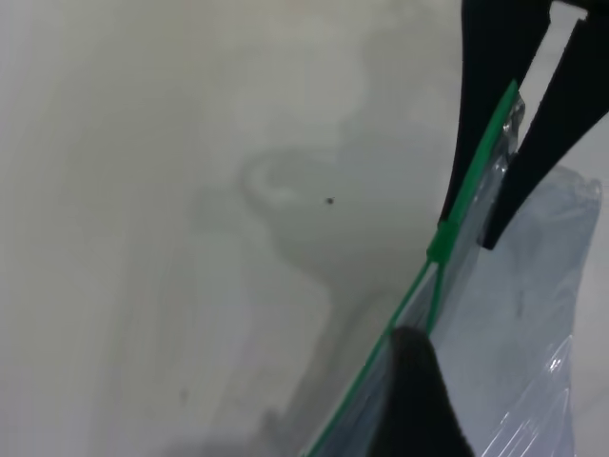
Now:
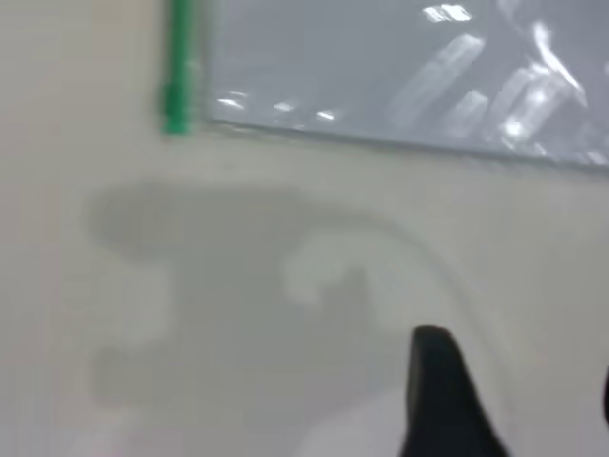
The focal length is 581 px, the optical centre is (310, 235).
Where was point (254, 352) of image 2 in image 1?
out of view
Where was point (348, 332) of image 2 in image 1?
out of view
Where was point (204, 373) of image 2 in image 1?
out of view
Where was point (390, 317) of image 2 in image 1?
out of view
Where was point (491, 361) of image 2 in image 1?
out of view
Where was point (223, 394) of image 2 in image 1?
out of view
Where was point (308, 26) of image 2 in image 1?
[279, 276]
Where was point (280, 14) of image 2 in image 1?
[256, 274]
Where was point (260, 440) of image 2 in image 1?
out of view
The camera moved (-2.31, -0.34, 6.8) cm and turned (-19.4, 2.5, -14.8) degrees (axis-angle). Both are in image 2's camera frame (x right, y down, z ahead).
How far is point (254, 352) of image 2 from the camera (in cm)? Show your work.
In image 1: out of view, so can't triangulate
Estimated depth ≈ 26.7 cm
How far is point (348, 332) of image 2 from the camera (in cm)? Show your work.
In image 1: out of view, so can't triangulate
Estimated depth ≈ 27.6 cm
